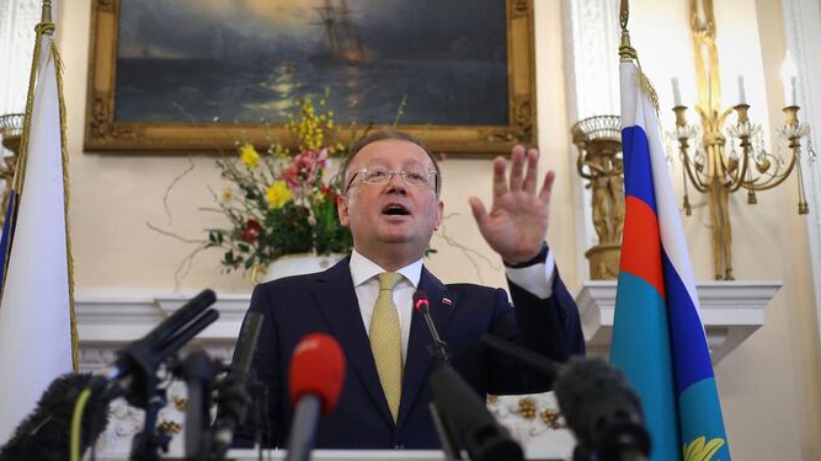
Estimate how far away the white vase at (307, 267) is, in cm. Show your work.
Edge pixels: (264, 271), (344, 256)
True size parallel to the image plane ≈ 31.7 cm
Apparent size = √((344 − 264)² + (271 − 256)²) = 81 px
Focal length ≈ 1070 px
Distance from the camera = focal length × true size / apparent size = 1070 × 31.7 / 81 = 418.8 cm
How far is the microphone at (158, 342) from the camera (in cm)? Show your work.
Edge pixels: (211, 289), (124, 397)
True size parallel to the image plane ≈ 23.3 cm
Apparent size = √((211 − 124)² + (397 − 289)²) = 139 px
Distance from the camera = focal length × true size / apparent size = 1070 × 23.3 / 139 = 179.4 cm
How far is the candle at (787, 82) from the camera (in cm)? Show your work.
Edge pixels: (787, 51), (791, 106)
True size parallel to the image plane ≈ 23.9 cm
Apparent size = √((791 − 787)² + (106 − 51)²) = 55 px
Distance from the camera = focal length × true size / apparent size = 1070 × 23.9 / 55 = 465.0 cm
